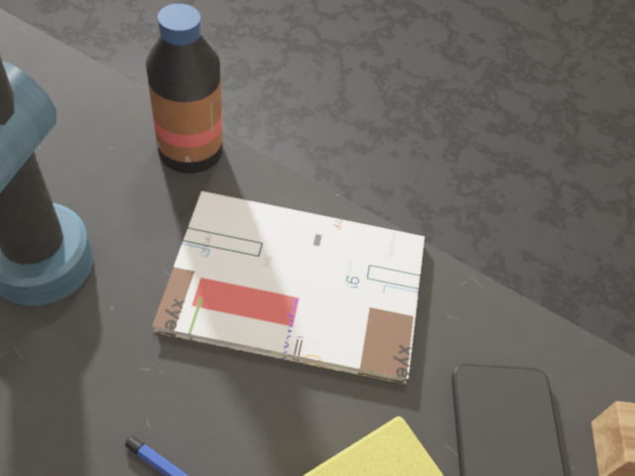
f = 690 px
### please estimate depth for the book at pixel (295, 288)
53.2 centimeters

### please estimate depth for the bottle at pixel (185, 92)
52.3 centimeters

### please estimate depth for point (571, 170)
158.7 centimeters

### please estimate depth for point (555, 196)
153.5 centimeters

